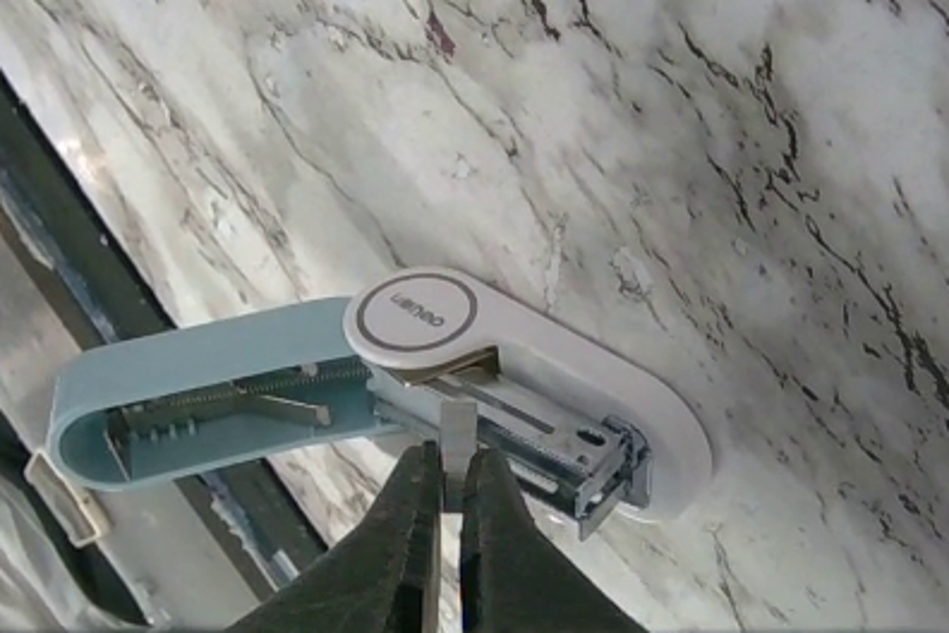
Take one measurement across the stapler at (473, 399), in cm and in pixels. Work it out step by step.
Physical size ≈ 10.7 cm
Edges: (78, 359), (698, 422)
Size in pixels = √((698 − 78)² + (422 − 359)²) = 623 px
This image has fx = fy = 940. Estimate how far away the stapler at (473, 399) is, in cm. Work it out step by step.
Depth = focal length × physical size ÷ size in pixels = 940 × 10.7 ÷ 623 = 16.1 cm
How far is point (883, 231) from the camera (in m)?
0.11
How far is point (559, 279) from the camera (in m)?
0.15
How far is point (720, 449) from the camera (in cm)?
14.7
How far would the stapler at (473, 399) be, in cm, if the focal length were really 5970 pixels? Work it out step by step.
Depth = focal length × physical size ÷ size in pixels = 5970 × 10.7 ÷ 623 = 102.5 cm
